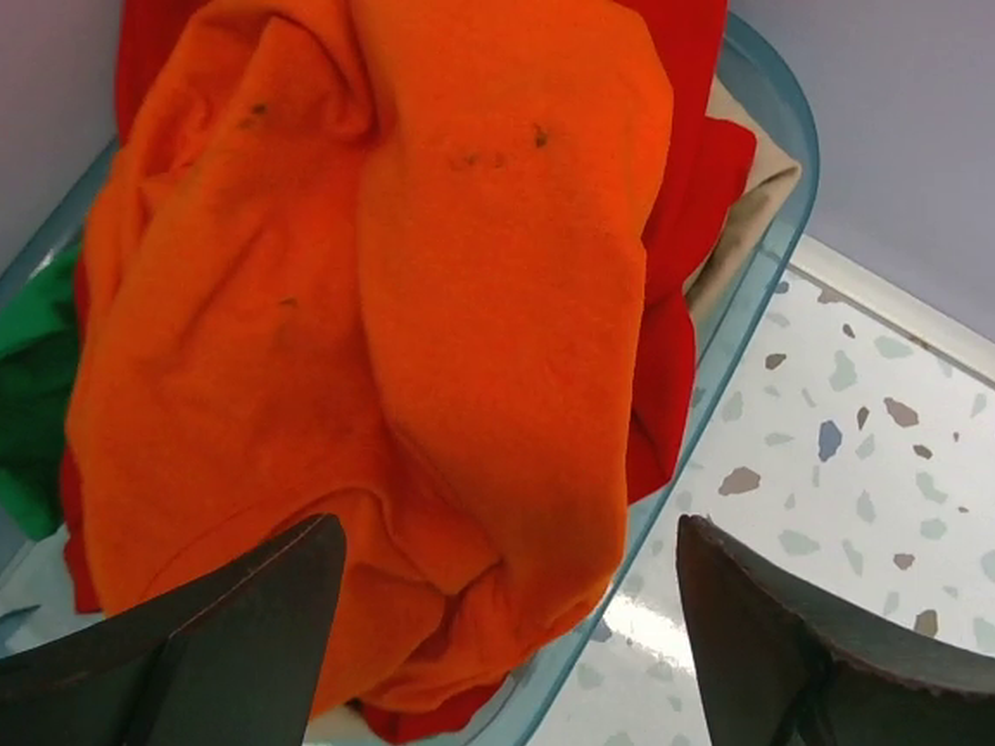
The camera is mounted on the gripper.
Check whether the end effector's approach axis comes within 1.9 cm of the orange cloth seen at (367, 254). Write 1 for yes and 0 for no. 0
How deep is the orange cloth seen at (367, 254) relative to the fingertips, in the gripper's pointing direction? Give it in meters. 0.080 m
